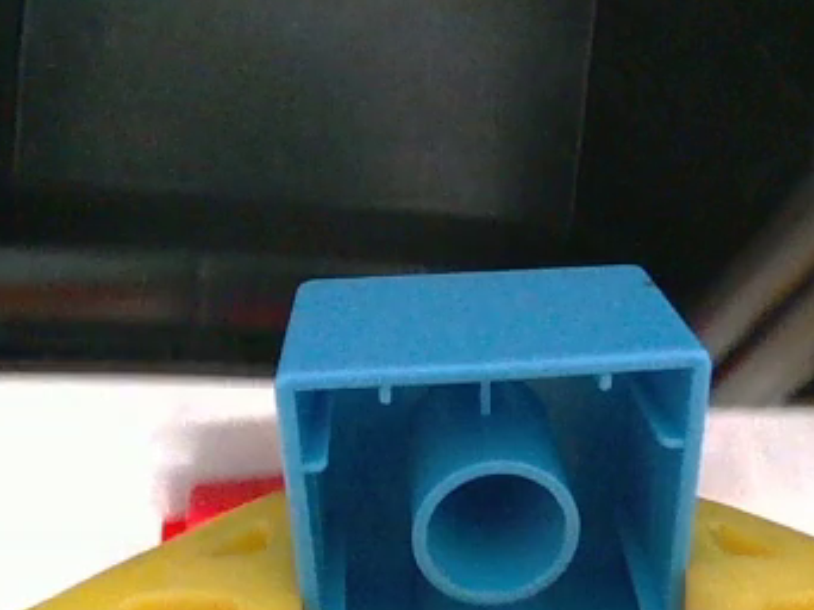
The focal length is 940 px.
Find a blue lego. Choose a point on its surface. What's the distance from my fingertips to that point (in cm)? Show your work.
Where the fingertips would meet: pixel (494, 554), depth ≈ 9.3 cm
Blue lego: pixel (491, 430), depth ≈ 7.3 cm
Forward = object depth − fingertip depth = 7.3 − 9.3 = -2.0 cm
Right of the fingertips ≈ 0.0 cm
Down from the fingertips ≈ -1.7 cm
Total distance = √(forward² + right² + down²) = √((-2.0)² + 0.0² + (-1.7)²) = 2.6 cm
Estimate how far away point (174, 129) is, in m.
0.158
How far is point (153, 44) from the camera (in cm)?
15.6
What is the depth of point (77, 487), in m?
0.163
